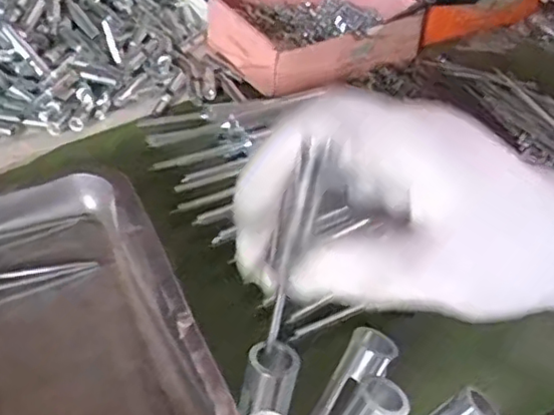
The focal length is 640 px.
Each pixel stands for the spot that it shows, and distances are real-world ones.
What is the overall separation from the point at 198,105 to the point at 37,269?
0.685ft

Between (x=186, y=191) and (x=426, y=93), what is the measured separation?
0.850ft

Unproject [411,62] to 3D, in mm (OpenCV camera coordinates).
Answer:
(134, -144, 635)

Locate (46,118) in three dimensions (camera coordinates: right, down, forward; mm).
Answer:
(-192, -74, 534)

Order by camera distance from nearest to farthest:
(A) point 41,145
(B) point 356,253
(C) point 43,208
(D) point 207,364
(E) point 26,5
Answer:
1. (B) point 356,253
2. (D) point 207,364
3. (C) point 43,208
4. (A) point 41,145
5. (E) point 26,5

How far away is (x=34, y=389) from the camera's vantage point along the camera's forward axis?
37.1 cm

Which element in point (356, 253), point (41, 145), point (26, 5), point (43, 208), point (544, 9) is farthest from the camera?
point (544, 9)

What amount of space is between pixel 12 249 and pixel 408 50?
40.6 centimetres

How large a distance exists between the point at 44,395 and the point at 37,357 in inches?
1.15

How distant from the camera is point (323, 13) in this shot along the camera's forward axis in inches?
26.79

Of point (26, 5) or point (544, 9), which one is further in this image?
point (544, 9)

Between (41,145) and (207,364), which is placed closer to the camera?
(207,364)

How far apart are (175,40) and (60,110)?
14.5 centimetres

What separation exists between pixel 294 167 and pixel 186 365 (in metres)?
0.198

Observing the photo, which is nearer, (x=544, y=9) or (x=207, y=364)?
(x=207, y=364)

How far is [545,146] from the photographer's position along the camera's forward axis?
55.7cm

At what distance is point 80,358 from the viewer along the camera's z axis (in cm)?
38.8

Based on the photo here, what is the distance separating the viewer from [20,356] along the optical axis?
38.8 centimetres

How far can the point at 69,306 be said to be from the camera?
417 millimetres

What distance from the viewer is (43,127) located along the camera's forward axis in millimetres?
528

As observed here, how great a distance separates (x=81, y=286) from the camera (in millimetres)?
428

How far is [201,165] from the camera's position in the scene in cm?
49.5

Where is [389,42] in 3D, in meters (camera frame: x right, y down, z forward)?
(0.106, -0.155, 0.600)
